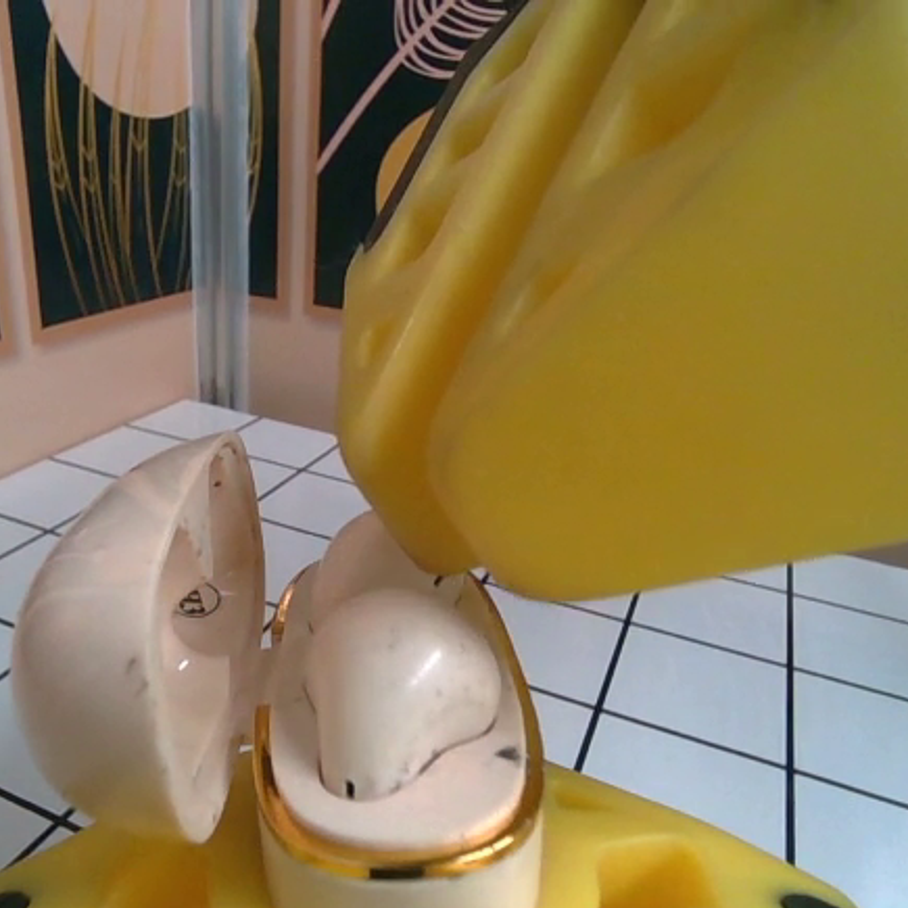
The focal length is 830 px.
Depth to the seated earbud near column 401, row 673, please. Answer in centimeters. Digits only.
5.9

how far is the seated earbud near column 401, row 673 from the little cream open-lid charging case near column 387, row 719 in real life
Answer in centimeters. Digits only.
0.3

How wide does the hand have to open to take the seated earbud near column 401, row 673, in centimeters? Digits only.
1.5

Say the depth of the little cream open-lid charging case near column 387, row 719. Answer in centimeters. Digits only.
5.8

